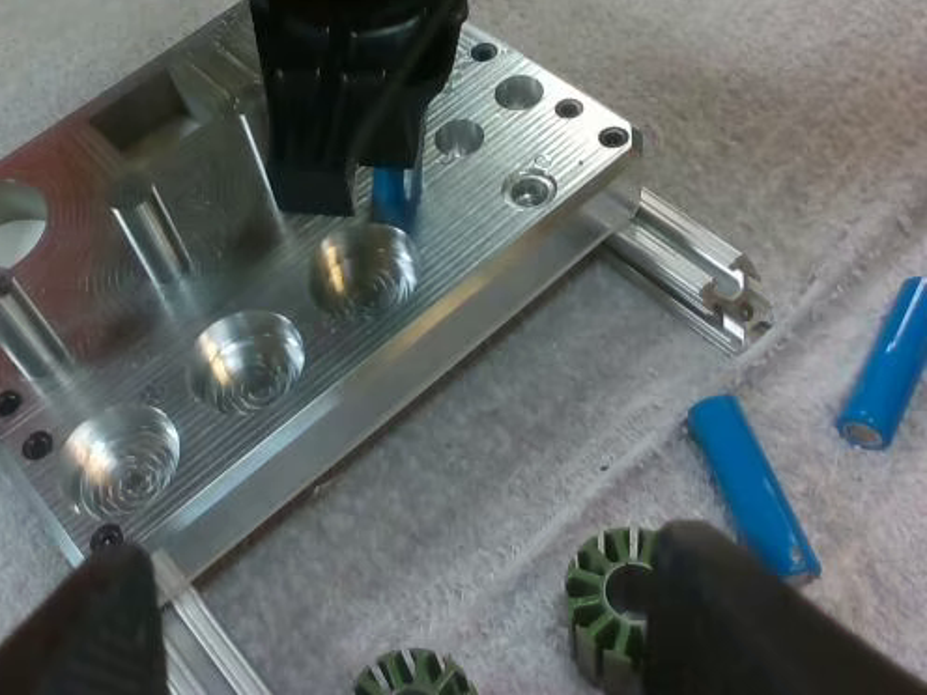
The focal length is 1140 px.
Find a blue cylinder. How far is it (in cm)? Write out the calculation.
Location: (767, 525)
Edges: (705, 400), (793, 576)
Apparent size = √((793 − 705)² + (576 − 400)²) = 197 px
True size ≈ 6.4 cm
Distance from the camera = focal length × true size / apparent size = 1140 × 6.4 / 197 = 37.0 cm
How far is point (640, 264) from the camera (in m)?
0.428
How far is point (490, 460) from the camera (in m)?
0.408
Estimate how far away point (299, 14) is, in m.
0.299
